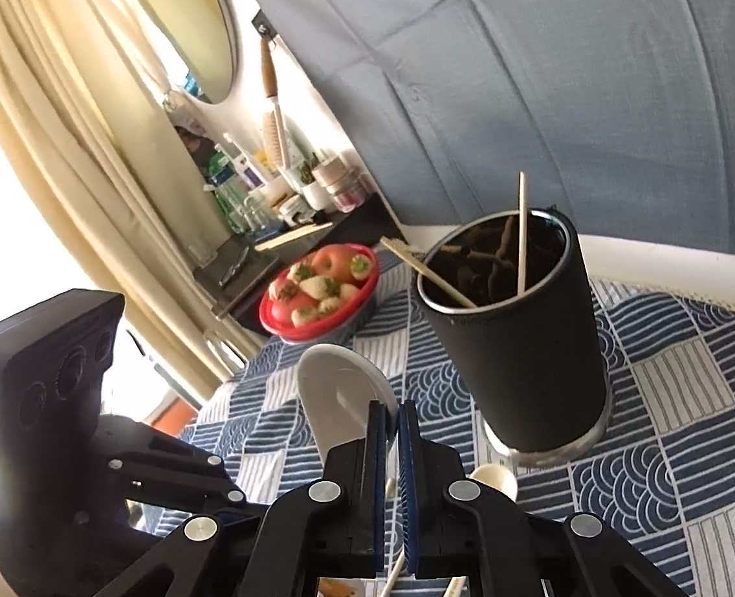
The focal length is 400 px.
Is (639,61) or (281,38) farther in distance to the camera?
(281,38)

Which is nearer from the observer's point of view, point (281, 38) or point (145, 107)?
point (281, 38)

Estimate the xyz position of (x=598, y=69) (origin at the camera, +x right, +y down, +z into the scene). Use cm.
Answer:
(20.3, -20.8, 26.9)

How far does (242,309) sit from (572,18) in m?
0.629

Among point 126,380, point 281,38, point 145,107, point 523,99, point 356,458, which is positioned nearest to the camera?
point 356,458

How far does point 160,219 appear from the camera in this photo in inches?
41.93

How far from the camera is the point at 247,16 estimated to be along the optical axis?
1.926 feet

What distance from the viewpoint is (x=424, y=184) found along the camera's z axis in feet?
2.004

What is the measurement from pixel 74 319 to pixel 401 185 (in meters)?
0.602

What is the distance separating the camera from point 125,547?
109 mm

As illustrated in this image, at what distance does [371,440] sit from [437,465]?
0.71 inches

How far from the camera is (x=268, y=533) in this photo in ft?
0.208

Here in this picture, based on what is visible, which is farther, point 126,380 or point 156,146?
point 126,380

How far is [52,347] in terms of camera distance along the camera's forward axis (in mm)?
106

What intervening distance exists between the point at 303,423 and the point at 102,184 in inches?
37.72

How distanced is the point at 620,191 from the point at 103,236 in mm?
1181

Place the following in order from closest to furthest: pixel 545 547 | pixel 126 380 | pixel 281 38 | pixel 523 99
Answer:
1. pixel 545 547
2. pixel 523 99
3. pixel 281 38
4. pixel 126 380

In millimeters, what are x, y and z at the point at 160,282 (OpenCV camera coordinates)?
(-620, -51, 1082)

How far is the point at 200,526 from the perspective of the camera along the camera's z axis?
0.064 m

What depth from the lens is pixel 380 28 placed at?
422 mm

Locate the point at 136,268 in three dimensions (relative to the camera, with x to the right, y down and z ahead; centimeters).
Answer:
(-67.0, -9.3, 101.7)

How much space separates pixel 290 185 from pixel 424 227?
0.380 meters

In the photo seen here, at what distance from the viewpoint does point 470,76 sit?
0.388 m
